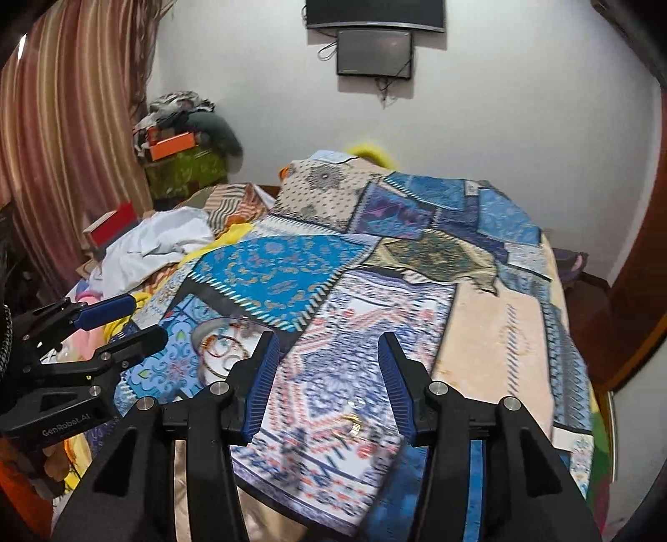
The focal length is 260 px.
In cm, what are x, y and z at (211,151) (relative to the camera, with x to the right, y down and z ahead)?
(-75.5, -82.5, 144.8)

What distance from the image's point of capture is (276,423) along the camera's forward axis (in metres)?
0.184

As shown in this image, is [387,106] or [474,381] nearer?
[474,381]

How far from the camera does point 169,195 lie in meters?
1.433

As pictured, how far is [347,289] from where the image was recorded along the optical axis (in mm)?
358

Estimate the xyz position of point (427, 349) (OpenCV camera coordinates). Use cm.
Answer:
(10.5, 7.5, 24.3)

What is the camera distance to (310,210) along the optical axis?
626 millimetres

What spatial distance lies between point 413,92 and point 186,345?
1.450 meters

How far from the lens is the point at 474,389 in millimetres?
201

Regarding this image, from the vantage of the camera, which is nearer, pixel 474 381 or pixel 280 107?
pixel 474 381

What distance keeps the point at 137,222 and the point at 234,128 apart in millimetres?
963

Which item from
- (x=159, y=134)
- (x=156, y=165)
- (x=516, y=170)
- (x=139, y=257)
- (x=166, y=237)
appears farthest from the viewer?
(x=156, y=165)

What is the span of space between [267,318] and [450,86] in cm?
141.0

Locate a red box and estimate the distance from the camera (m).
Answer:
[113, 225], 0.871 m

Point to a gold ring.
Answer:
(354,425)

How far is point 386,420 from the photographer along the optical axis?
0.606 ft

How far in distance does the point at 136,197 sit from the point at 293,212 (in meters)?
1.494

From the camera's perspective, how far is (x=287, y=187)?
0.672 metres

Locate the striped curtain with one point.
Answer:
(63, 146)

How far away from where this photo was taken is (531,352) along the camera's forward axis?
0.244 metres
